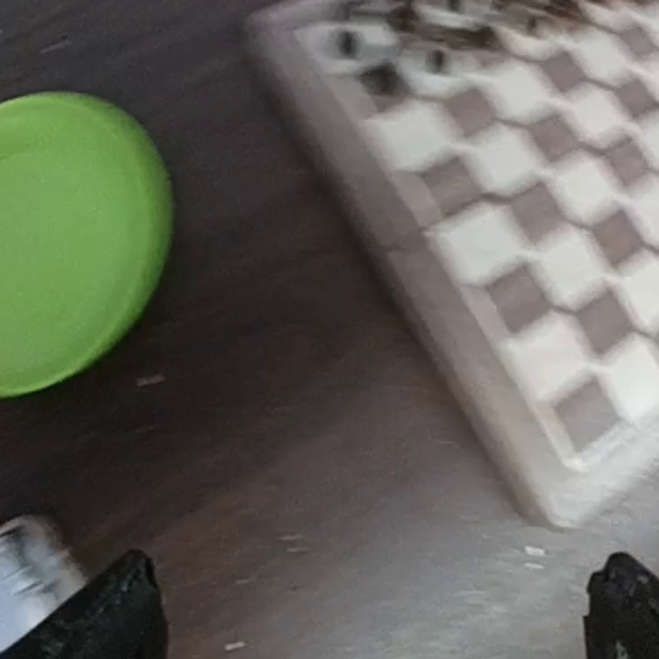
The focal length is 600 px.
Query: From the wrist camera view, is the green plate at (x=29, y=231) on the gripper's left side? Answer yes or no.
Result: yes
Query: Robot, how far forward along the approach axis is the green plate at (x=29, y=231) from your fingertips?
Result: around 18.6cm
